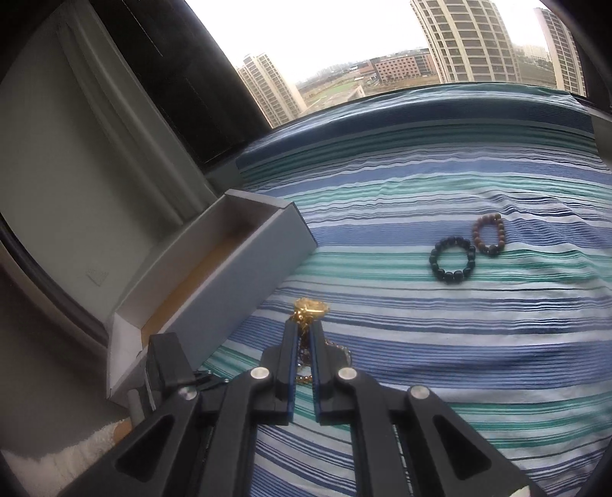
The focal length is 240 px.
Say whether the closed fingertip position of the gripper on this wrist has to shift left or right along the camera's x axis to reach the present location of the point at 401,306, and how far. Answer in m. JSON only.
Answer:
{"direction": "right", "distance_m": 0.113}

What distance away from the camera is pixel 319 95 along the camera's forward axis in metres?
0.627

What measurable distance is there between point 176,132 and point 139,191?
329 mm

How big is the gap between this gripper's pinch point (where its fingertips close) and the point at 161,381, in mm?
137

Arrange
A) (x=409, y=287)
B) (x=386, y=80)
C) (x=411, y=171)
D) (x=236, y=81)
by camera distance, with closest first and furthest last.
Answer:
1. (x=409, y=287)
2. (x=411, y=171)
3. (x=386, y=80)
4. (x=236, y=81)

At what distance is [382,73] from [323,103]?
0.226 meters

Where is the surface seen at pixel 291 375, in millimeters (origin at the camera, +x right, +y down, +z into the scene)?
(-4, 41, 78)

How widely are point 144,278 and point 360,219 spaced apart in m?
0.519

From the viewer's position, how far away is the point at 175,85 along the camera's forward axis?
68.1 cm

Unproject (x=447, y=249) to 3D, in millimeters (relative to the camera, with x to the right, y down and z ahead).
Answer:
(189, -17, 268)

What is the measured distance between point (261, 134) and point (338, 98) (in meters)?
0.319

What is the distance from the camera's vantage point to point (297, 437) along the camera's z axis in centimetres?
20.7

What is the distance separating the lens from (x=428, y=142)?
44.4 cm

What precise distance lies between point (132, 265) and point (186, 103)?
77.8 cm

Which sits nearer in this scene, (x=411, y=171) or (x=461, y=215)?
(x=461, y=215)

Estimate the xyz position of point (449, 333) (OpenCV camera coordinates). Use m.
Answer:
(0.152, 0.074, 0.202)

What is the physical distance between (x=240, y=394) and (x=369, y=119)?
0.602m

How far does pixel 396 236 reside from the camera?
1.071 ft

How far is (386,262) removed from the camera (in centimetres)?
30.6

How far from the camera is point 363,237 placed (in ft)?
1.173

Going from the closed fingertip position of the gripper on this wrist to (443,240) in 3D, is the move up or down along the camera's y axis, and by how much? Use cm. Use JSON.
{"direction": "up", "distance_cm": 6.6}

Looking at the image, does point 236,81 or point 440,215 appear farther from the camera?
point 236,81

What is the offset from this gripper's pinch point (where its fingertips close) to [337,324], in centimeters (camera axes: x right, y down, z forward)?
(4.0, 4.0, 15.1)

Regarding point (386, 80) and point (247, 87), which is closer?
point (386, 80)

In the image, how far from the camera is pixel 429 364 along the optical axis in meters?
0.193

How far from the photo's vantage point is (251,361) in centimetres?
29.9

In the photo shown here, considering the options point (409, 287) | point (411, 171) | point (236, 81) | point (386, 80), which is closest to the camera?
point (409, 287)
